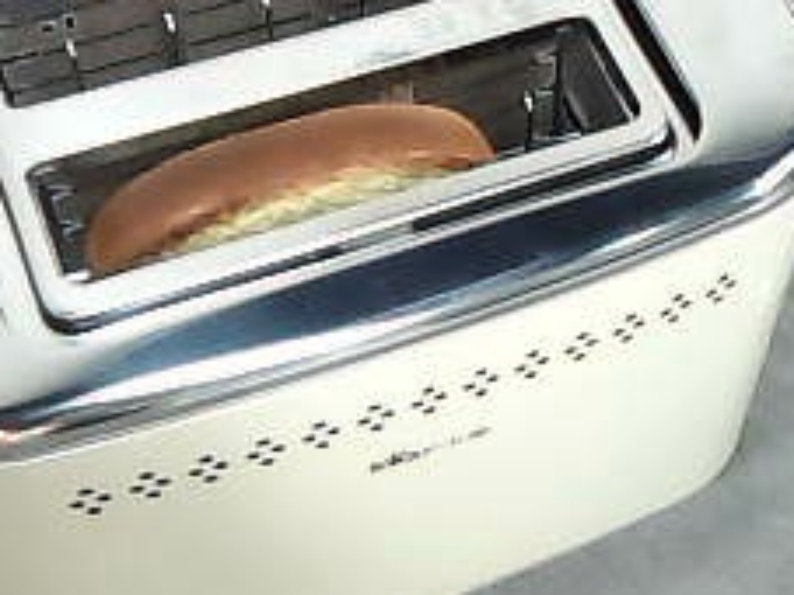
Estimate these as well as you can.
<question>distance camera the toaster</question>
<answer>~35.5 centimetres</answer>
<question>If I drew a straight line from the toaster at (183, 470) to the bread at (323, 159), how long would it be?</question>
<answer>~7.6 centimetres</answer>
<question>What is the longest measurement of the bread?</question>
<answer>~9.0 centimetres</answer>
